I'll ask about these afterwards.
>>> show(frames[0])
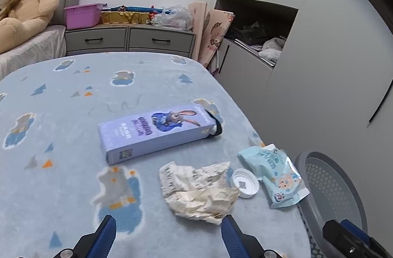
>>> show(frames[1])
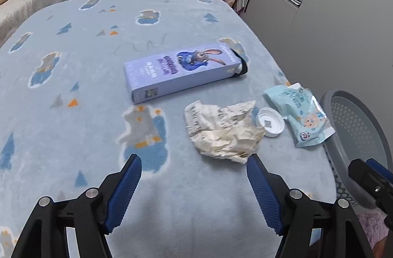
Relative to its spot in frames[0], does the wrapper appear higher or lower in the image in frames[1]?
higher

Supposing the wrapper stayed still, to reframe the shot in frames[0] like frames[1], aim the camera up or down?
down

